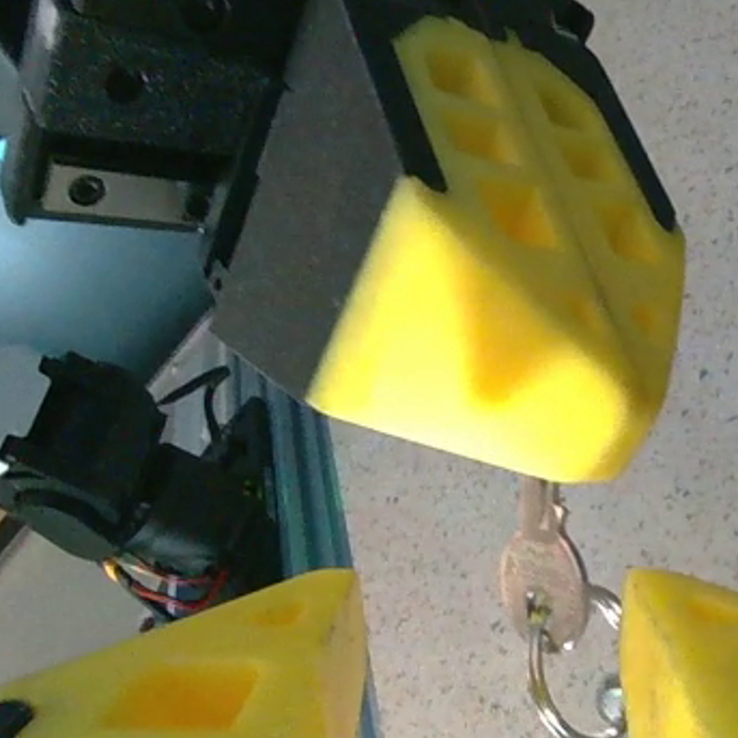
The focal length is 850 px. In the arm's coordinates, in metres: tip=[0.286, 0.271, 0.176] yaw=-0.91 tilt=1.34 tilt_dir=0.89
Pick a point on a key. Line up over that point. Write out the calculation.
Key: at (538, 577)
Where the gripper would land: right of the image
Gap right in the image ≈ -0.006 m
Gap up in the image ≈ 0.011 m
Image right, in the arm's axes = (cos(yaw), sin(yaw)) = (cos(-0.91), sin(-0.91)) = (0.614, -0.790)
Image up, in the arm's axes = (-sin(yaw), cos(yaw)) = (0.790, 0.614)
Move = gap right × image right + gap up × image up = -0.006 × (0.614, -0.790) + 0.011 × (0.790, 0.614) = (0.005, 0.011) m
Goal = tip + move = (0.286, 0.271) + (0.005, 0.011) = (0.291, 0.282) m
Distance to move = √(0.005² + 0.011²) = 0.012 m
Already lined up (within 0.02 m)? 0.012 < 0.02, so yes
